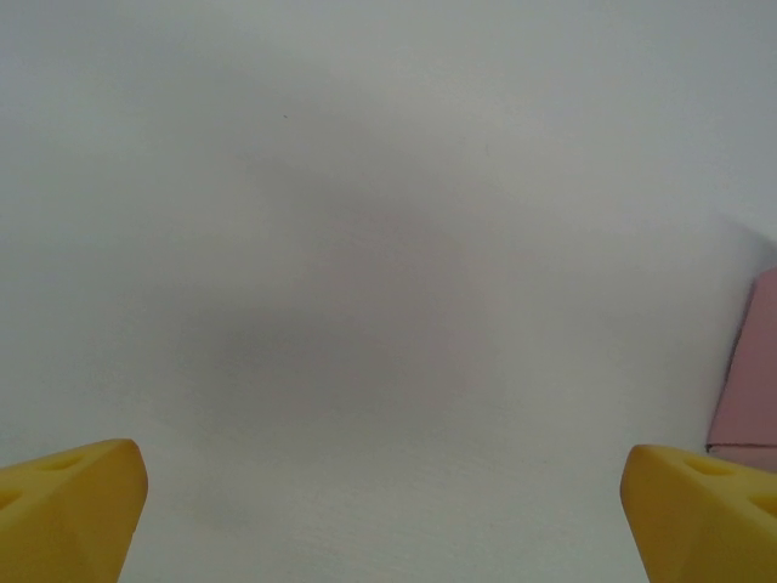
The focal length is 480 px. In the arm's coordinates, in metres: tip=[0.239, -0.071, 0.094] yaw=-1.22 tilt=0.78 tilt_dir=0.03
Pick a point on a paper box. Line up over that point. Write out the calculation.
Paper box: pixel (753, 378)
Spot straight below the gripper: (320, 447)
Gap right in the image ~ 0.187 m
Gap up in the image ~ 0.028 m
Image right, in the arm's axes = (cos(yaw), sin(yaw)) = (cos(-1.22), sin(-1.22)) = (0.344, -0.939)
Image up, in the arm's axes = (-sin(yaw), cos(yaw)) = (0.939, 0.344)
Move = gap right * image right + gap up * image up = 0.187 * (0.344, -0.939) + 0.028 * (0.939, 0.344) = (0.091, -0.166) m
New position = tip + move = (0.239, -0.071) + (0.091, -0.166) = (0.330, -0.237) m
Length of the move = sqrt(0.091**2 + (-0.166)**2) = 0.189 m
Lined up before moving (within 0.02 m)? 0.189 >= 0.02, so no
